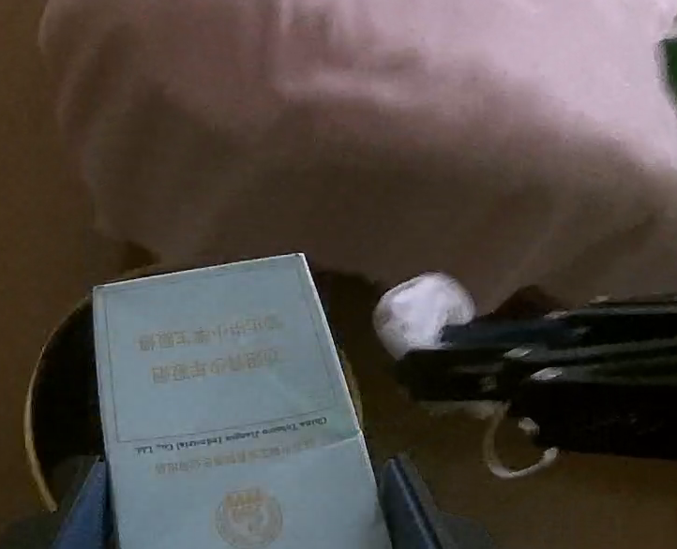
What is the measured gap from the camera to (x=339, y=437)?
121 mm

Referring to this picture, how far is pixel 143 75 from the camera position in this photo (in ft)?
1.245

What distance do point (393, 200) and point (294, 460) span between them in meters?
0.330

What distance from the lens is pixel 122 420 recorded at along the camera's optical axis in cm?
11.8

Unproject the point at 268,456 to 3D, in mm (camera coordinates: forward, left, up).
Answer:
(115, 14, -38)

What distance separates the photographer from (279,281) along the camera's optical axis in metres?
0.149

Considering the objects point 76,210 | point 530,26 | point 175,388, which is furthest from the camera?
point 76,210

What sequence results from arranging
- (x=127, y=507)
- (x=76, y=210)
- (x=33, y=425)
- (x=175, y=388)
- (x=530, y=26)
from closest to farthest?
1. (x=127, y=507)
2. (x=175, y=388)
3. (x=33, y=425)
4. (x=530, y=26)
5. (x=76, y=210)

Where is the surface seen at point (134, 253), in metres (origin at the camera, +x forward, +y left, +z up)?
(0.679, 0.249, 0.028)

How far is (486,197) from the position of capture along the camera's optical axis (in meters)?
0.423

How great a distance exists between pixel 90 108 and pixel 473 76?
295 mm

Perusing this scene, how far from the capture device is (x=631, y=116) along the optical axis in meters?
0.480

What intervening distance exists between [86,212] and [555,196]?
1.806ft

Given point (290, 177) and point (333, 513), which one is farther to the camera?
point (290, 177)

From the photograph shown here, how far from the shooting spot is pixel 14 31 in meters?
0.789

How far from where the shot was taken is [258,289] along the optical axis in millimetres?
147

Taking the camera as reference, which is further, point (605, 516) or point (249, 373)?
point (605, 516)

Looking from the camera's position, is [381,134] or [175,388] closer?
[175,388]

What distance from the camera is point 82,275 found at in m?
0.642

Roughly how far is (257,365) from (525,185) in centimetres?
34.2

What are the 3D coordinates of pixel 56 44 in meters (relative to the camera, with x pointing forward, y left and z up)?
(0.375, 0.205, 0.180)

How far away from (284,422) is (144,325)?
0.045 m

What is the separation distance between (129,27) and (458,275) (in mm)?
332
